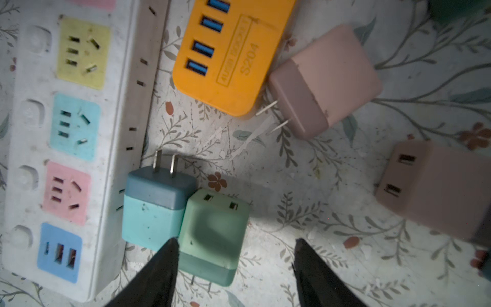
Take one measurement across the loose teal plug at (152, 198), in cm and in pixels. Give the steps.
Physical size ~ 4.0 cm
Edges: (125, 188), (184, 211)
Size in pixels = sqrt((184 - 125)**2 + (211 - 188)**2) = 63 px
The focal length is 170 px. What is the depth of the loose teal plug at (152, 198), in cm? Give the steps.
Distance = focal length * physical size / size in pixels = 170 * 4.0 / 63 = 10.8 cm
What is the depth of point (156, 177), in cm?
11.4
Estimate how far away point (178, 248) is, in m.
0.096
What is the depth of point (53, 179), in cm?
11.5
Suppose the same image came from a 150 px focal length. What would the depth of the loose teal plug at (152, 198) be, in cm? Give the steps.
Distance = focal length * physical size / size in pixels = 150 * 4.0 / 63 = 9.5 cm
